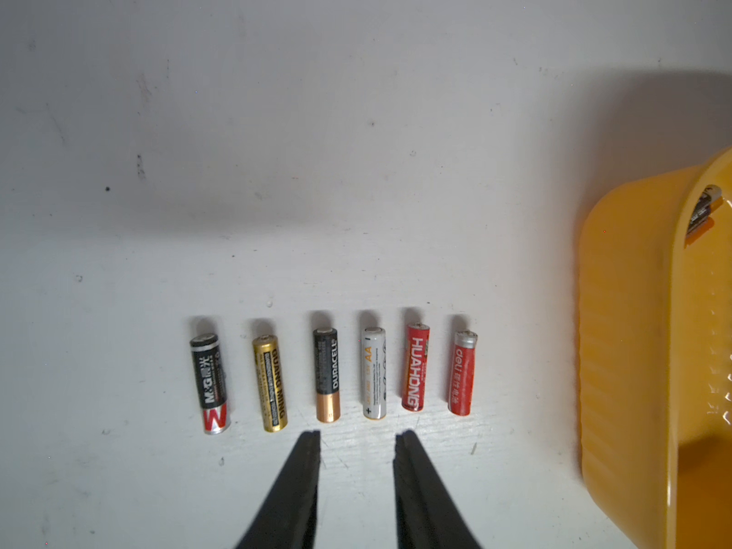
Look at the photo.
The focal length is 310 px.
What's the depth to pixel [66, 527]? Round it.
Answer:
I'd say 16 centimeters.
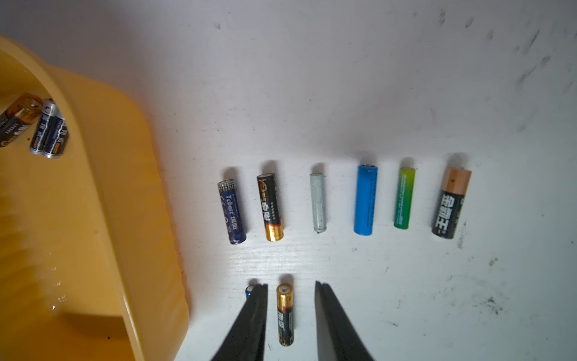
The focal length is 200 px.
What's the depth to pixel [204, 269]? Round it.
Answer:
I'd say 18 centimeters.
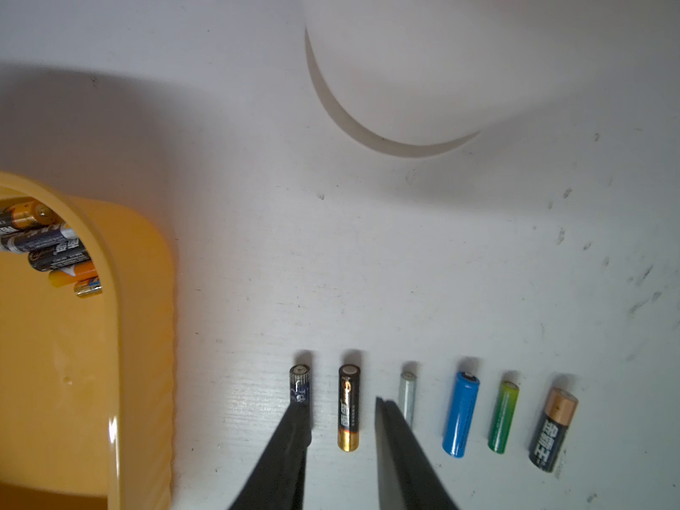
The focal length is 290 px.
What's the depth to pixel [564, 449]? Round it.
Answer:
I'd say 20 centimeters.
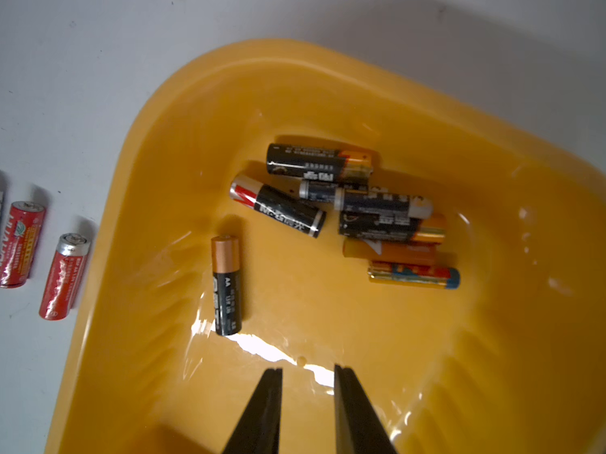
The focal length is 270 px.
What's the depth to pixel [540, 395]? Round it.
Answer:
I'd say 10 centimeters.
